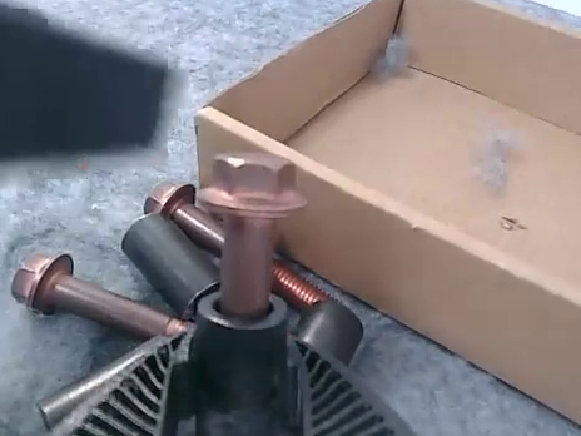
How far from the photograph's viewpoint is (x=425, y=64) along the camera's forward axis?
280 millimetres

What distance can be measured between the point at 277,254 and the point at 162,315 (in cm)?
4.8

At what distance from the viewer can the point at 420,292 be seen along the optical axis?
6.37 inches

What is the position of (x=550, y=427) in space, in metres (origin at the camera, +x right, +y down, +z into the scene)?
(0.072, 0.058, 0.157)

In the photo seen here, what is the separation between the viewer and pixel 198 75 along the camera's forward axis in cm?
26.4

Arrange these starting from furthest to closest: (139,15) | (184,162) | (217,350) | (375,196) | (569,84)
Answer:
(139,15) → (569,84) → (184,162) → (375,196) → (217,350)

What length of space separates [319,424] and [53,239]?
0.420 ft

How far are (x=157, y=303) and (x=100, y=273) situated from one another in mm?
22

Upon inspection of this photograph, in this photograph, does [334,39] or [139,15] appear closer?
[334,39]

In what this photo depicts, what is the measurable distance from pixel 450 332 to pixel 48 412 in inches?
4.32

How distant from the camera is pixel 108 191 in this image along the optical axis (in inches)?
8.06

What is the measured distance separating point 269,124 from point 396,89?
0.08 m

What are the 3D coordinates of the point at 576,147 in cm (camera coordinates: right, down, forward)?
(12.6, -3.1, 25.3)

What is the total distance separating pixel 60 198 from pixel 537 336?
15.9cm

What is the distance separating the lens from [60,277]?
0.534ft

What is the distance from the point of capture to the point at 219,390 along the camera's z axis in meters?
0.11

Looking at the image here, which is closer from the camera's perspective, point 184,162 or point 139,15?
point 184,162

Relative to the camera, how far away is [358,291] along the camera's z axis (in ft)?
0.58

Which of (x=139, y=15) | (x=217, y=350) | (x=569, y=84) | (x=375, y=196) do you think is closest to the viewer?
(x=217, y=350)

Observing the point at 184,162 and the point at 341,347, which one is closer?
the point at 341,347

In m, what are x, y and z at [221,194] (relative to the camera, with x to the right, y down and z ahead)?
(-0.012, -0.004, 0.095)

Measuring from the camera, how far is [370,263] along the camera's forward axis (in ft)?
0.55

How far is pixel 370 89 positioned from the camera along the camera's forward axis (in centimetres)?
26.8
